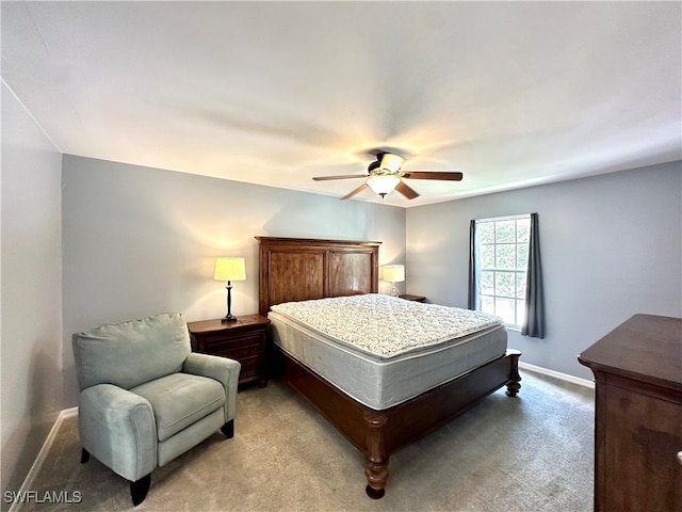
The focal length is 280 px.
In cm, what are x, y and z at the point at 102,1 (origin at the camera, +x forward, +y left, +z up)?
(104, 88, 94)

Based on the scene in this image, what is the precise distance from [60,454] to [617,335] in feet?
12.3

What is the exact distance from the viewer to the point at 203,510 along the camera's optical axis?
1.64m

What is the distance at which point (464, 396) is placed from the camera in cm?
243

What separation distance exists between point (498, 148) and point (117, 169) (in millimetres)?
3666

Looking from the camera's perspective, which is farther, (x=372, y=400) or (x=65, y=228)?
(x=65, y=228)

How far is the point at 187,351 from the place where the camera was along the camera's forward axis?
2492mm

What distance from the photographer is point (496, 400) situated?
293 cm

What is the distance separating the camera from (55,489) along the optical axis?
177 cm

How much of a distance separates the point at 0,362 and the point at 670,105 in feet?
13.7

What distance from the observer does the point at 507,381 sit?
2.94 meters

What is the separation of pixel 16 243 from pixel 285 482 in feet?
7.40

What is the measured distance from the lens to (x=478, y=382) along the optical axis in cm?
257

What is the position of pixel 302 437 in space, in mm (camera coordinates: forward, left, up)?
(2316, 320, -1497)

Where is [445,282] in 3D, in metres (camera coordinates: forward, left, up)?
(4.83, -1.80, -0.45)

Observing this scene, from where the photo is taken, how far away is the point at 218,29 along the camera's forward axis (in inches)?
46.4

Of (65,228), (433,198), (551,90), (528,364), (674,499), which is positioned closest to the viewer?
(674,499)

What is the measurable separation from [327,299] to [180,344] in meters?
1.98

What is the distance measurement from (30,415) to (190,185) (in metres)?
2.36

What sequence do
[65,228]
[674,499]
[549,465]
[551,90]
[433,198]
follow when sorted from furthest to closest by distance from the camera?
[433,198] → [65,228] → [549,465] → [551,90] → [674,499]

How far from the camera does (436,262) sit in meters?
5.00

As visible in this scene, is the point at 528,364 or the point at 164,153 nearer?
the point at 164,153

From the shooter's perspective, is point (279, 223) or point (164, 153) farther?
point (279, 223)
